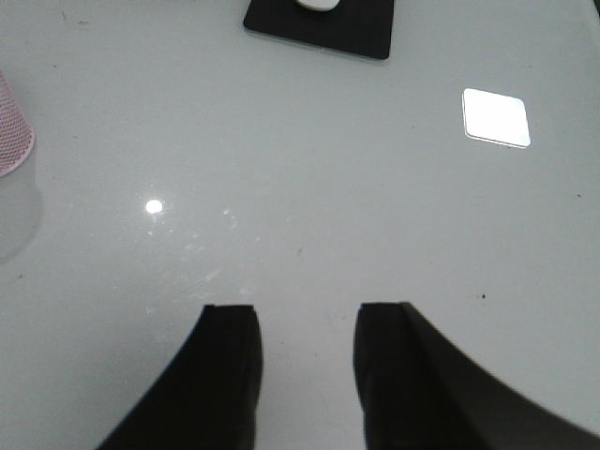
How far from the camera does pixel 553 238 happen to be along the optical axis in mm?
408

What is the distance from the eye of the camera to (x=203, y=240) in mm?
359

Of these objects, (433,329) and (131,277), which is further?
(131,277)

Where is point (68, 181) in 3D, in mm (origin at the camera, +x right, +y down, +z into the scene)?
(-182, -26, 371)

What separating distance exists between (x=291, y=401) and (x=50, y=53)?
0.38 m

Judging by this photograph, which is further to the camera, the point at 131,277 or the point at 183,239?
the point at 183,239

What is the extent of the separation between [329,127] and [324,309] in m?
0.18

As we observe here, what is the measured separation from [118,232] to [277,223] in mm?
122

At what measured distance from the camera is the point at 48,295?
0.32m

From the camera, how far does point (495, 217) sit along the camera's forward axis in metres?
0.41

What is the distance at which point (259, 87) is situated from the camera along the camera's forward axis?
0.46m

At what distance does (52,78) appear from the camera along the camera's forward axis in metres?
0.43

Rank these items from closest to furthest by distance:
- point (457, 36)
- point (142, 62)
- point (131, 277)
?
point (131, 277) < point (142, 62) < point (457, 36)

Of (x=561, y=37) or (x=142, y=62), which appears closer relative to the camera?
(x=142, y=62)

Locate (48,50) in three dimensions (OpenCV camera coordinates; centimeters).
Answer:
(-23.7, -15.6, 44.4)

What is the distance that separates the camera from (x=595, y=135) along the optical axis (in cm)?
48.8

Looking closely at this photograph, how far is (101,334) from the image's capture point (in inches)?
12.27

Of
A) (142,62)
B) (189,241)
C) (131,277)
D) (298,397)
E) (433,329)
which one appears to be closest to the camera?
(433,329)

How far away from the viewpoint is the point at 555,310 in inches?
14.57

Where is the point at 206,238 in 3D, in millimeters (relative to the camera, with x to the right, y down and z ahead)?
(-71, 19, 361)

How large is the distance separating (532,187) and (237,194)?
27.6 centimetres

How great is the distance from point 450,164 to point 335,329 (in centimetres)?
20.3

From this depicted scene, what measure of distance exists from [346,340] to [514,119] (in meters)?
0.31
